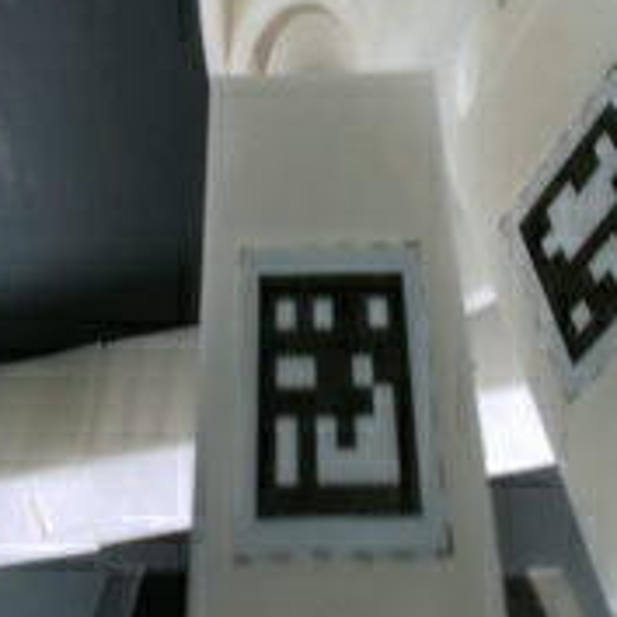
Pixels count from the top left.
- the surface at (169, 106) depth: 15.1cm
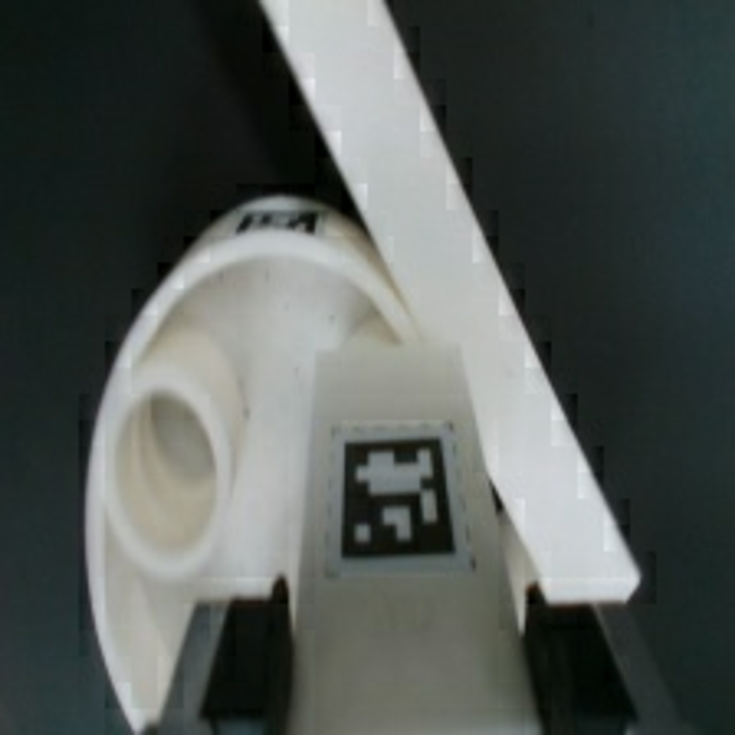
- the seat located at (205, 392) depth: 13.2cm
